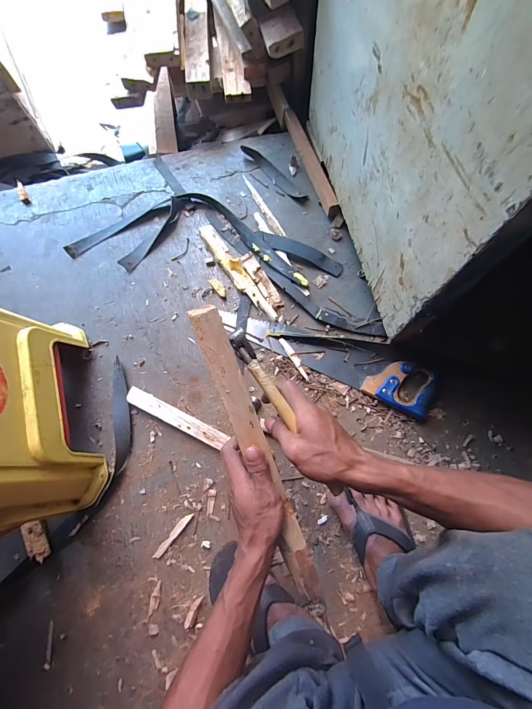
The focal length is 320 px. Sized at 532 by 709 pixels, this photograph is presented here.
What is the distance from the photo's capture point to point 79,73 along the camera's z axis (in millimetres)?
1101

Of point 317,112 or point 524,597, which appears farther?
point 317,112

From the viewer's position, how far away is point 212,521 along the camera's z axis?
1.932 ft

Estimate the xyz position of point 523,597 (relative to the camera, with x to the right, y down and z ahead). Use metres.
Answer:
(0.165, 0.156, 0.206)

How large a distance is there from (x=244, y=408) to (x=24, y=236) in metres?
0.745

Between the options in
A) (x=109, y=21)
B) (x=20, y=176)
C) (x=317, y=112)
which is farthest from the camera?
(x=109, y=21)

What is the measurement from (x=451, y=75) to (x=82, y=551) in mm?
859

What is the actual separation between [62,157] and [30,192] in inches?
10.90

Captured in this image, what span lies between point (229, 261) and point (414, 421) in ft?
1.656

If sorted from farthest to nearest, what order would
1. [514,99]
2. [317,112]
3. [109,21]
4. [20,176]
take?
[109,21]
[20,176]
[317,112]
[514,99]

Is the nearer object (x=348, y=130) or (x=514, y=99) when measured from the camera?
(x=514, y=99)

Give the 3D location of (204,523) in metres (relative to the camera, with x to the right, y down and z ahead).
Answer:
(-0.113, 0.312, 0.589)

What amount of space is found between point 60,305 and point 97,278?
0.325 ft

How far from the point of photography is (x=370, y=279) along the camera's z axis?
640 mm

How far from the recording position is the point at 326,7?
55.3 cm

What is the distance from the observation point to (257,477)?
363 mm

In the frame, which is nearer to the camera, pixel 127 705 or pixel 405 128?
pixel 405 128

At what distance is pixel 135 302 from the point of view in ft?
2.324

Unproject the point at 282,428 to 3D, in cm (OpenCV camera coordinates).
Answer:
(1.9, 8.6, 37.1)

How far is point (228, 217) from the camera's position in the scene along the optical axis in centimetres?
74.1

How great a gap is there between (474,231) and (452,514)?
11.57 inches

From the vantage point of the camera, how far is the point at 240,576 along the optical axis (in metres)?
0.350

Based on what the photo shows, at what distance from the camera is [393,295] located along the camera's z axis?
1.847ft
